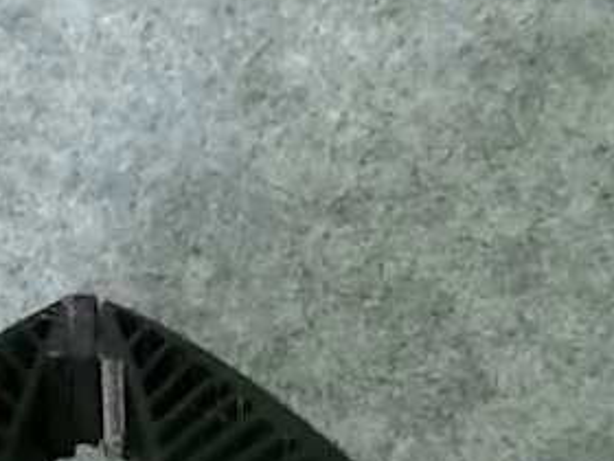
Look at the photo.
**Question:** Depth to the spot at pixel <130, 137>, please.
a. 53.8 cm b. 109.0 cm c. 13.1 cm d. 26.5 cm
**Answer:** c

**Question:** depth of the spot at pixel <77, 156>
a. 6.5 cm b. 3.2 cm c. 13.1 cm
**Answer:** c

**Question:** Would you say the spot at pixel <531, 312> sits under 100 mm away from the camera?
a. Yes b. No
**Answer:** b

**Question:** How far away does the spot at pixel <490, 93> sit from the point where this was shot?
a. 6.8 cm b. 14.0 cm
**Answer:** b

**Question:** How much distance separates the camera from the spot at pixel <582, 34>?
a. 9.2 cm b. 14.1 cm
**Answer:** b

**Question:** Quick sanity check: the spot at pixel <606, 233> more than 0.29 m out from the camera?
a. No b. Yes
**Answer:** a

